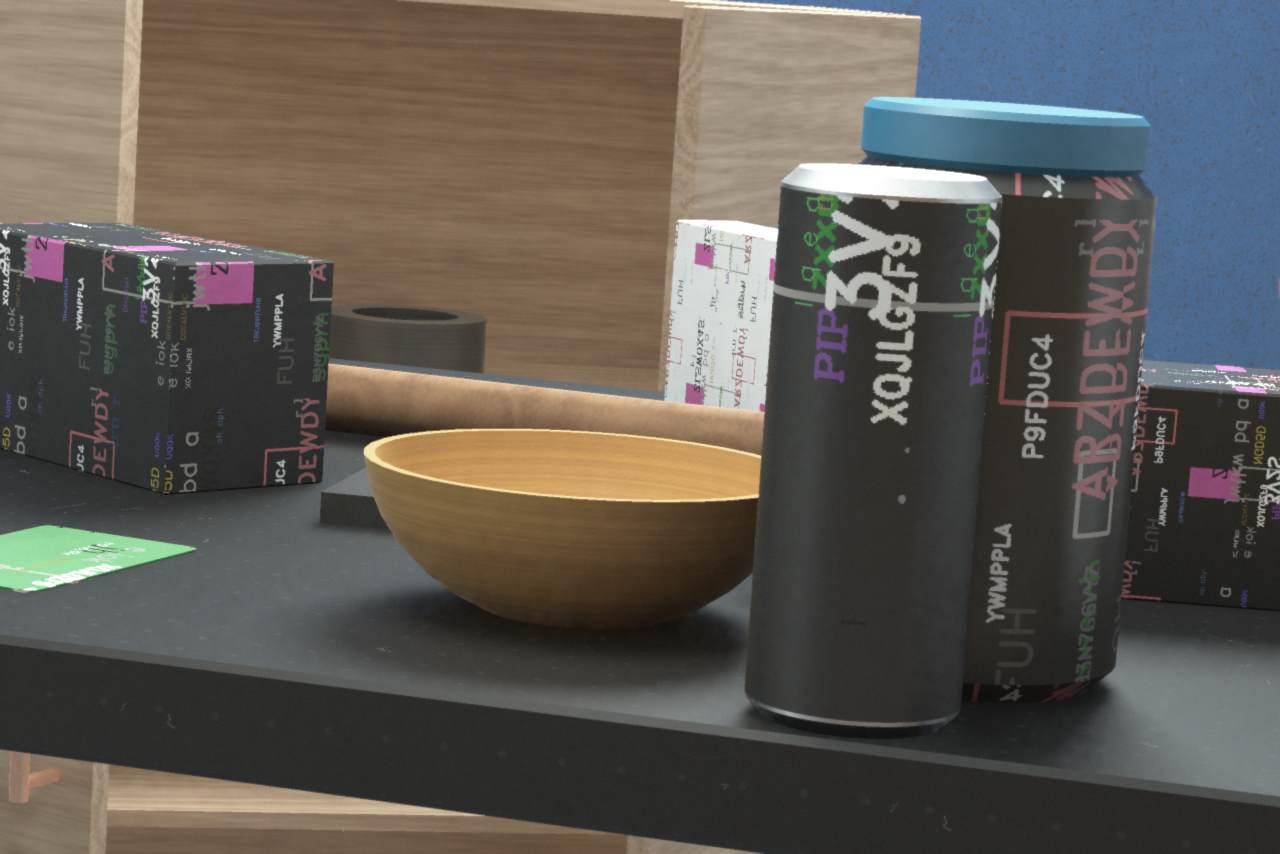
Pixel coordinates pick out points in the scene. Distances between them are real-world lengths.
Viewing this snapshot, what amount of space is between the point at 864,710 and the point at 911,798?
23 mm

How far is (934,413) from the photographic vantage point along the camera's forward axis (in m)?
0.749

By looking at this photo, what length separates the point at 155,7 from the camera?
2326 millimetres

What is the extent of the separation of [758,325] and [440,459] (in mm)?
318

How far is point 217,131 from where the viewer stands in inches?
92.41

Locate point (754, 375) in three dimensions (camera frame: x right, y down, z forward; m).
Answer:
(0.044, -0.020, 1.226)

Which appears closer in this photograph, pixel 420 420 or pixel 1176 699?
pixel 1176 699

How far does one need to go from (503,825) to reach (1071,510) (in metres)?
1.424

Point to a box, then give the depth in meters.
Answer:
(163,356), 1.030 meters

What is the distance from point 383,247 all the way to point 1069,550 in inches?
63.57

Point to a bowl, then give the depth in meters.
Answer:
(570, 536), 0.831 meters

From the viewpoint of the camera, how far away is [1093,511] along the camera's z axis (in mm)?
807

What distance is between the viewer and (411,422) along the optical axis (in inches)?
46.09

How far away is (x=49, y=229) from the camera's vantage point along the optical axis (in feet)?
3.647

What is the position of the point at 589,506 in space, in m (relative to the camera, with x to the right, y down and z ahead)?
(-0.013, 0.021, 0.828)

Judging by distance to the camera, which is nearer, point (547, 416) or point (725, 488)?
point (725, 488)

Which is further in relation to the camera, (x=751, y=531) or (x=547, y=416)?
(x=547, y=416)

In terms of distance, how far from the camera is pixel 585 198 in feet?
7.884

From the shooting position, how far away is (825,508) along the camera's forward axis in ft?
2.467
